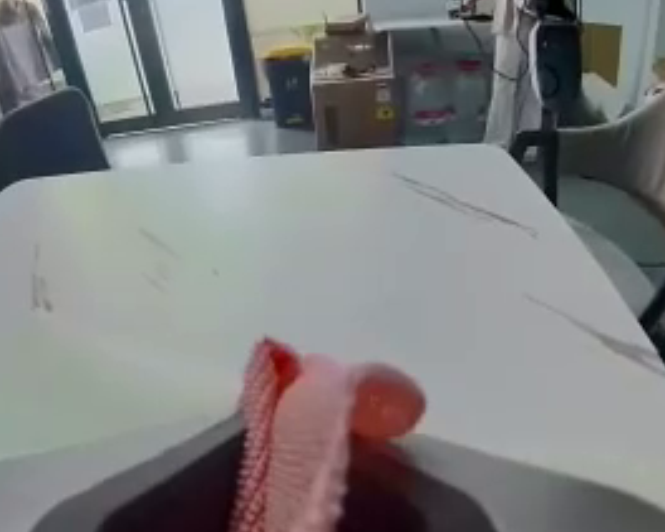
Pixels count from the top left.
Of the spot at pixel (512, 296) and the spot at pixel (170, 92), the camera is closer to the spot at pixel (512, 296).
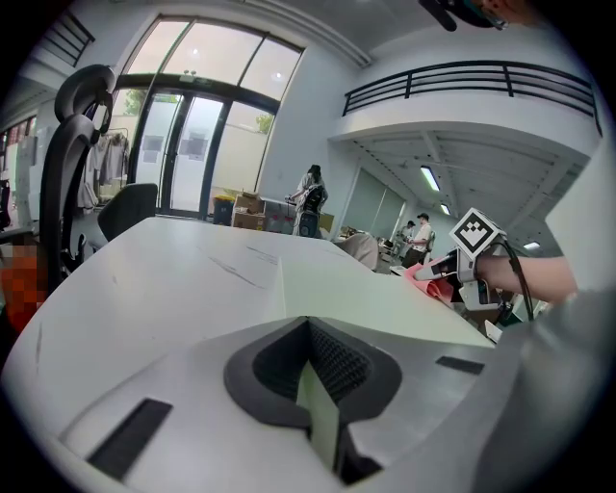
Of the spot at pixel (438, 240) and the spot at pixel (186, 333), the camera is closer to the spot at pixel (186, 333).
